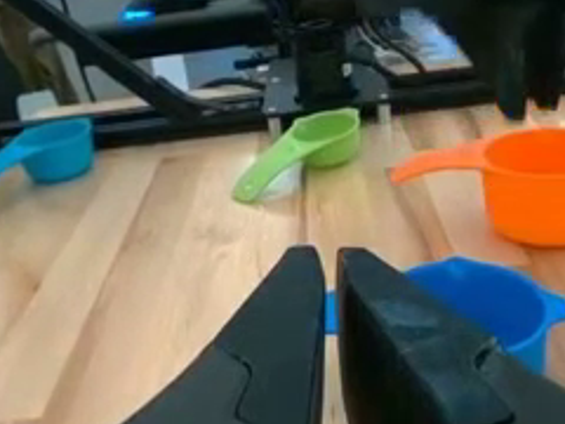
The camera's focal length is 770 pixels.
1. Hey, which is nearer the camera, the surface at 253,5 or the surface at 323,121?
the surface at 323,121
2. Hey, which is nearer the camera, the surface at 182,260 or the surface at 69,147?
the surface at 182,260
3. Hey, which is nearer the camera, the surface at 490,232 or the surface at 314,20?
the surface at 490,232
